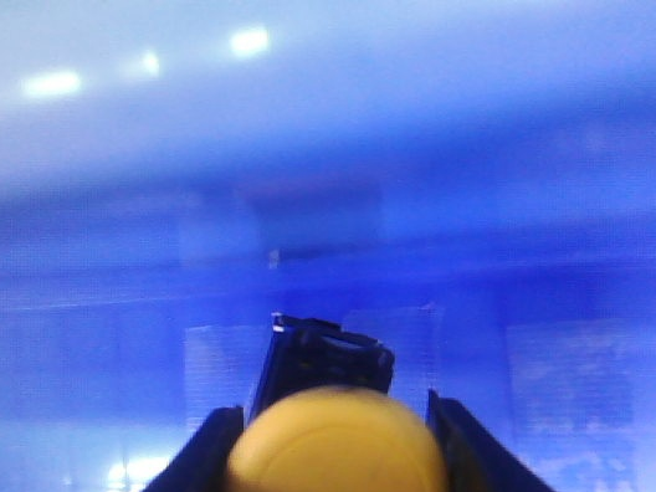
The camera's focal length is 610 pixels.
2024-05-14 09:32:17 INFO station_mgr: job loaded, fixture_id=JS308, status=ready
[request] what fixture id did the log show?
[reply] JS308
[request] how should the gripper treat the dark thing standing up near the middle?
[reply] Approach it slowly and grip it gently, since it's blurry and hard to identify here.
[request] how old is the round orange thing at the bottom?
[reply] Can't tell its age from a photo.
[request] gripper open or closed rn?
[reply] I can't tell for sure, because the round thing at the bottom edge hides most of that area.
